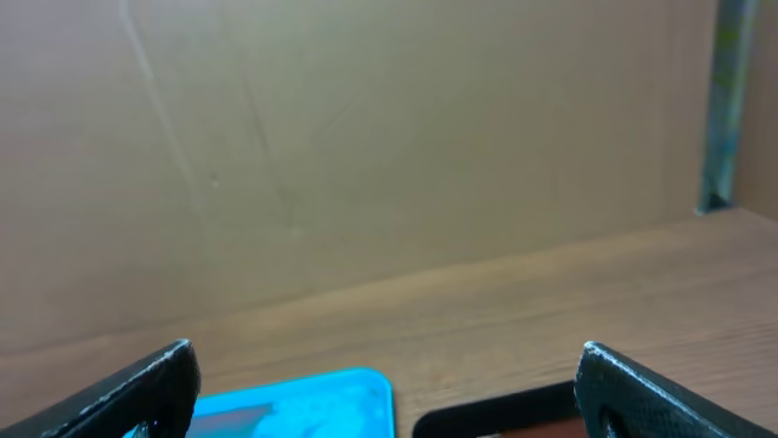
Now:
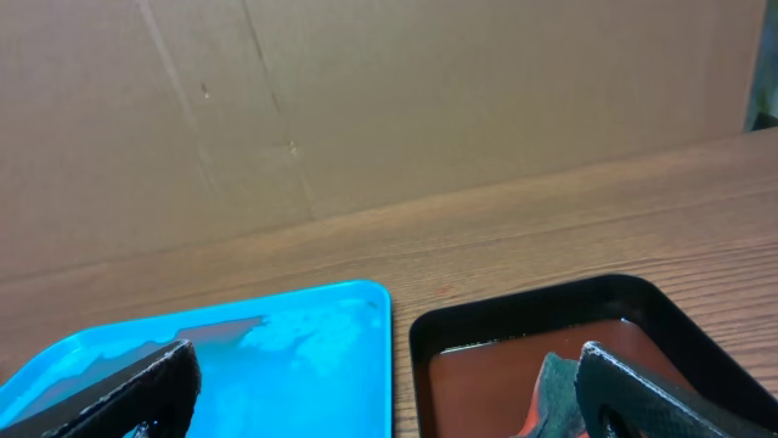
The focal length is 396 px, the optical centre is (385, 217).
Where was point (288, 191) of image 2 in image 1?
[289, 267]
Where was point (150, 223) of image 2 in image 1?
[154, 297]
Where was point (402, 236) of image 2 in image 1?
[398, 316]
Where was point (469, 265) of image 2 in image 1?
[461, 352]
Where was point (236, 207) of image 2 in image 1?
[239, 282]
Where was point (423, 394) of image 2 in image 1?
out of view
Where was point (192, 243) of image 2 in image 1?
[195, 316]
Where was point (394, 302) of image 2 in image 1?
[394, 391]
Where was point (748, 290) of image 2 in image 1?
[700, 386]
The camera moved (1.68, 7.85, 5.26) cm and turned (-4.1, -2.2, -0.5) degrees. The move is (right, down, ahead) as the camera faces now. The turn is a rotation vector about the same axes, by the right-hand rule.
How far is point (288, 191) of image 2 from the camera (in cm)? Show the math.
Same point in image 1: (289, 267)
Lens distortion: small
Corrected for the turn = (289, 267) rotated by (4.1, 2.2, 0.5) degrees = (305, 237)
Disparity in y = 237 − 191 = 46 px
Pixels from centre = 237 − 217 = 20 px
Depth = (focal length × move down − pixels from centre × move ahead) / disparity = (396 × 7.85 − 20 × 5.26) / 46 = (3108.6 − 105.2) / 46 = 3003.4 / 46 = 65.3 cm
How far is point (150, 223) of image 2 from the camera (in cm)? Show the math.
Same point in image 1: (154, 297)
Lens distortion: small
Corrected for the turn = (154, 297) rotated by (4.1, 2.2, 0.5) degrees = (176, 265)
Disparity in y = 265 − 223 = 42 px
Pixels from centre = 265 − 217 = 48 px
Depth = (focal length × move down − pixels from centre × move ahead) / disparity = (396 × 7.85 − 48 × 5.26) / 42 = (3108.6 − 252.48) / 42 = 2856.12 / 42 = 68.0 cm
